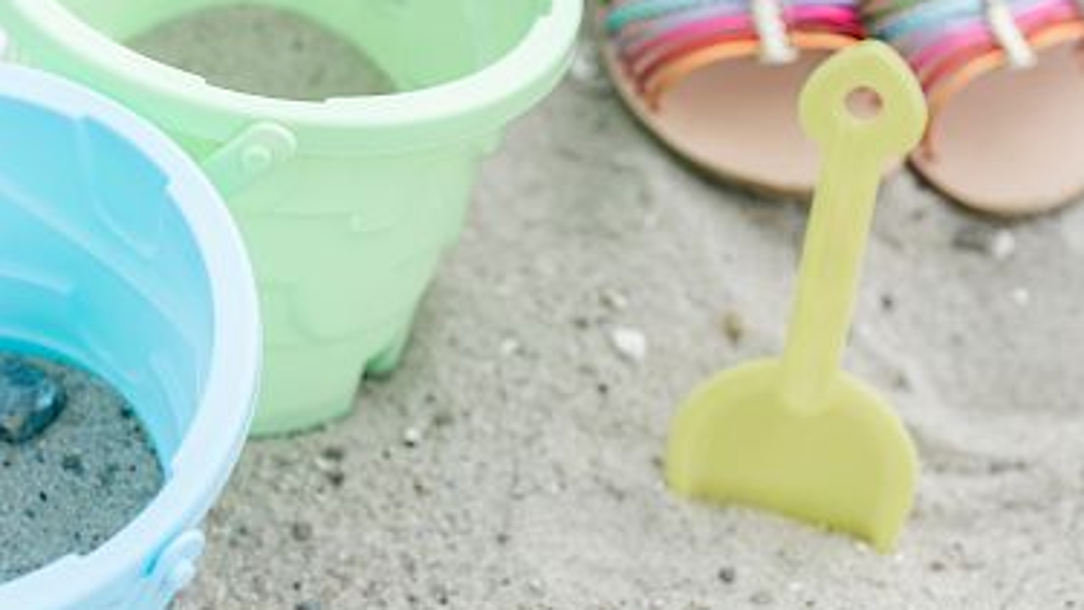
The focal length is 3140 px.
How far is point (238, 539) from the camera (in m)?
0.822
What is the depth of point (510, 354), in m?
0.888
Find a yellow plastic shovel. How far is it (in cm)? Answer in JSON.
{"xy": [805, 391], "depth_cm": 81.8}
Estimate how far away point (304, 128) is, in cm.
76.7
